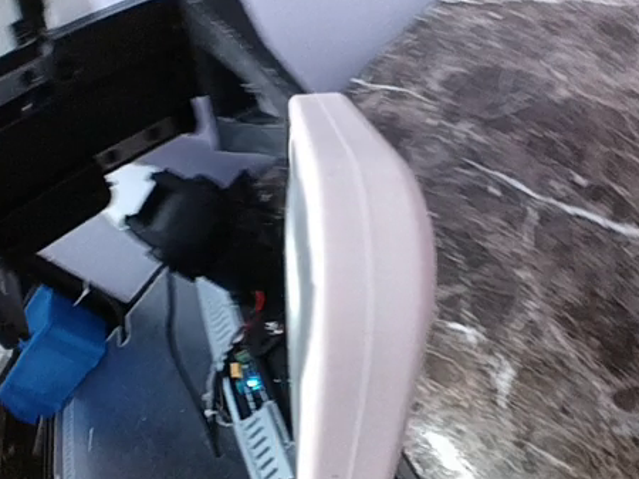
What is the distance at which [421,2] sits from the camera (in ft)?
2.056

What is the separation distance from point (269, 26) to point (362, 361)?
1.973 feet

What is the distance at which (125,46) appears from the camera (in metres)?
0.151

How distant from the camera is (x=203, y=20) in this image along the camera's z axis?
0.155 meters

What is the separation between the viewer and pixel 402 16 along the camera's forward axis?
62.8 cm

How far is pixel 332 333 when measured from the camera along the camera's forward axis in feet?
0.148

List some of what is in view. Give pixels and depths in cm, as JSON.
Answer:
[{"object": "case", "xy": [347, 338], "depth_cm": 4.5}]

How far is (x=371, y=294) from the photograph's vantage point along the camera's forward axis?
0.150 ft

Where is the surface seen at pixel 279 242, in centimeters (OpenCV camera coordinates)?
(-4.2, 0.3, 51.1)

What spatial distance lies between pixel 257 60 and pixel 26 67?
77 millimetres

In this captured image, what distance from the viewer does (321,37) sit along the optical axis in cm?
60.4

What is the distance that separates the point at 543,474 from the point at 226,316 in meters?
0.364

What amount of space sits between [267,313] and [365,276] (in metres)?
0.422

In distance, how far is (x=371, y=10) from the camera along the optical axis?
2.002 feet

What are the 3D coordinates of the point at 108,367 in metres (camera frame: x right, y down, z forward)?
(-0.311, 0.186, 0.655)

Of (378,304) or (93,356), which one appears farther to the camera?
(93,356)

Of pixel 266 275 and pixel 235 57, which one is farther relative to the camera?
pixel 266 275
